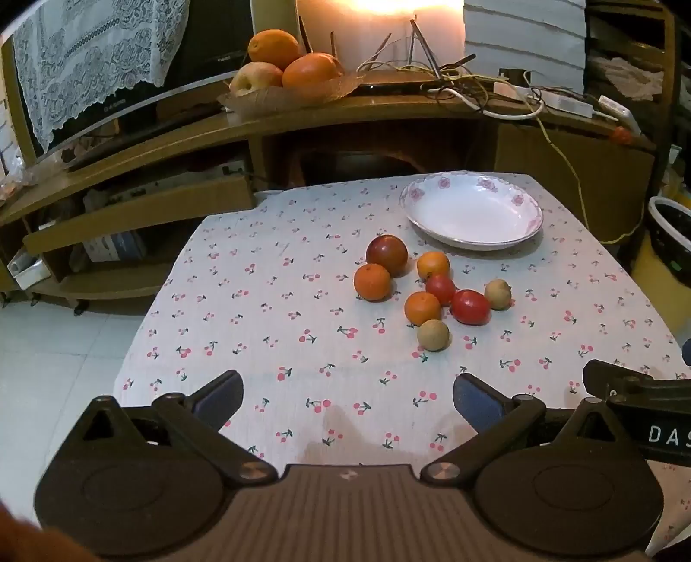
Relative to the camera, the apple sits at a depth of 37.2 cm.
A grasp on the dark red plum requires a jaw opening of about 4.1 cm.
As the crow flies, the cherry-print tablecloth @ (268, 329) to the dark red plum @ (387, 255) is 13.4 cm.
